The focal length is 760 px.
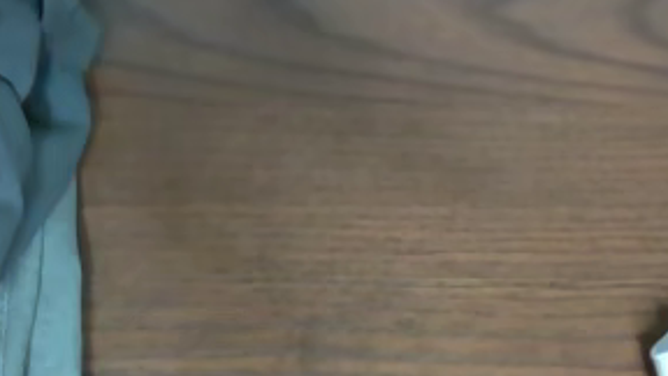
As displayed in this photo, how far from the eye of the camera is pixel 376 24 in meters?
0.404

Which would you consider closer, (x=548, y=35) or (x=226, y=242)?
(x=226, y=242)

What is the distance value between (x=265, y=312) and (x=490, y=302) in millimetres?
109

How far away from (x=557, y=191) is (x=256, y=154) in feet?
0.513

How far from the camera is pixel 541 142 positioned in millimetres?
396

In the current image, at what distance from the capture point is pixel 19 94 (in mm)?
310

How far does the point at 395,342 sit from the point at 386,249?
4.5 centimetres

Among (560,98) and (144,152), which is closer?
(144,152)

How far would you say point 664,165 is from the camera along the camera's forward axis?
1.317ft

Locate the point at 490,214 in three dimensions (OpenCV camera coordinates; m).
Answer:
(0.080, 0.014, 0.379)

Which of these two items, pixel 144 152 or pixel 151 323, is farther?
pixel 144 152

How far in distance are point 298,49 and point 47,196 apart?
0.144m

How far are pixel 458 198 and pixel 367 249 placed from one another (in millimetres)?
55

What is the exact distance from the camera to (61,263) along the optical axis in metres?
0.322

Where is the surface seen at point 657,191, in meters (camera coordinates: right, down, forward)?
(0.176, 0.002, 0.396)

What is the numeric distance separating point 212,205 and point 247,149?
0.033m

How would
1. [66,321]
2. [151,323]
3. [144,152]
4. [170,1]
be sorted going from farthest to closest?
[170,1]
[144,152]
[151,323]
[66,321]

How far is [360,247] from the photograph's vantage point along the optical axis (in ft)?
1.198

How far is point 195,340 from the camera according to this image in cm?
34.2

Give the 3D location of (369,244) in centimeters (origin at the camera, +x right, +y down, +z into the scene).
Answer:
(1.8, 2.8, 36.6)

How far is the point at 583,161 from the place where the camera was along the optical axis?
396mm

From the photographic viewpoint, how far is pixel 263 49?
0.391 meters

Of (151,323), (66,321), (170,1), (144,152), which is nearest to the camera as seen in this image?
(66,321)
